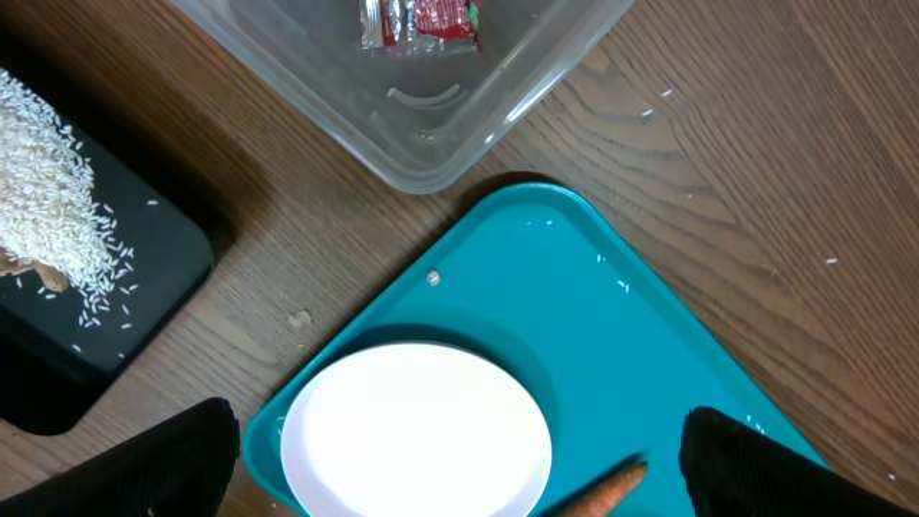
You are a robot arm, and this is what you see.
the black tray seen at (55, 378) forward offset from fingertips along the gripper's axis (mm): 176
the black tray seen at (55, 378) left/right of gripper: left
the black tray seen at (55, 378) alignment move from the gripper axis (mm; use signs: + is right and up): (-277, -139)
